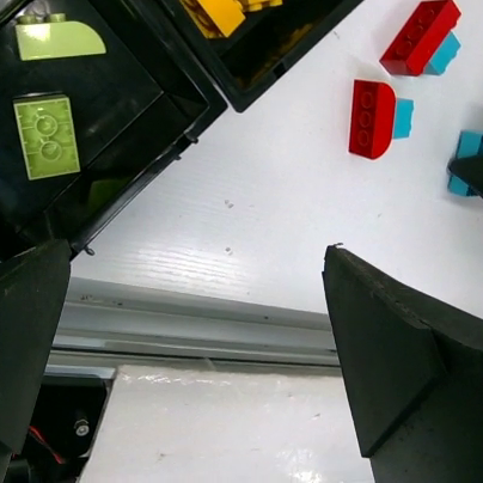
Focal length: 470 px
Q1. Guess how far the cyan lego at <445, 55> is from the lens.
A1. 38.8 centimeters

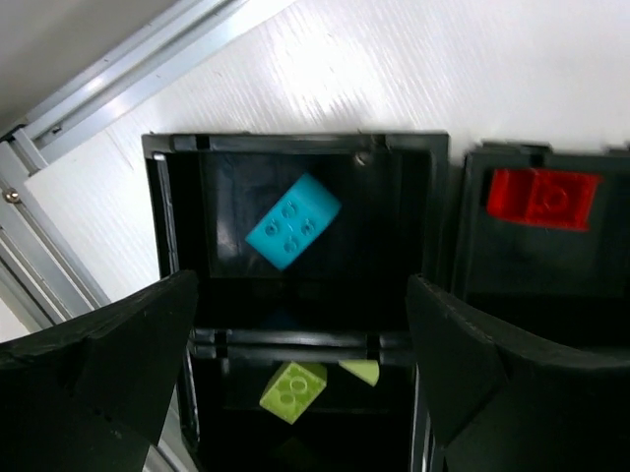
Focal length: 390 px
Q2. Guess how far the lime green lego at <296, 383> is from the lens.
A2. 29.5 centimeters

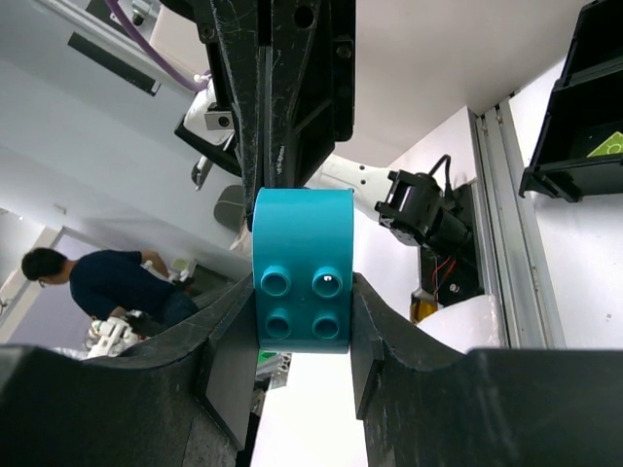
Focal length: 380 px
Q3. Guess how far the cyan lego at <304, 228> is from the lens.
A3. 11.9 centimeters

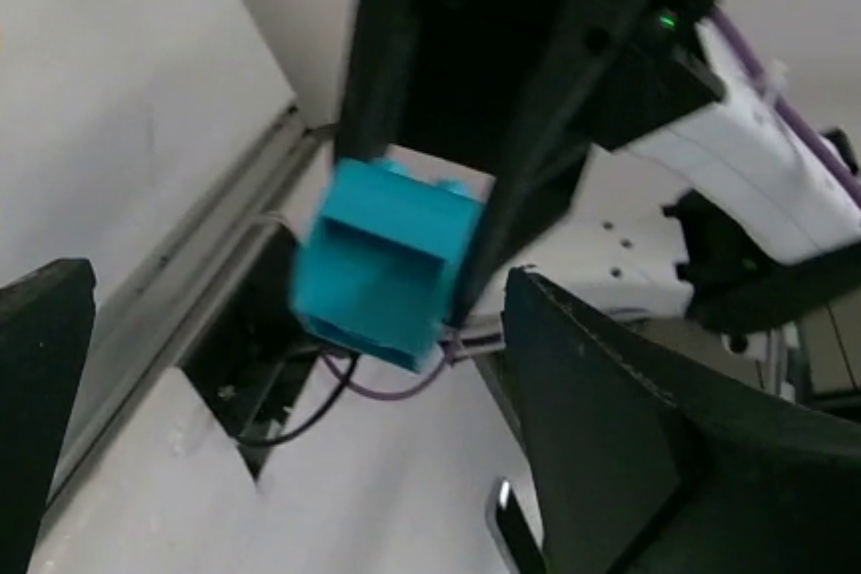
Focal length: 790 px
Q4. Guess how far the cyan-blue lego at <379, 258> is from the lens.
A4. 18.5 centimeters

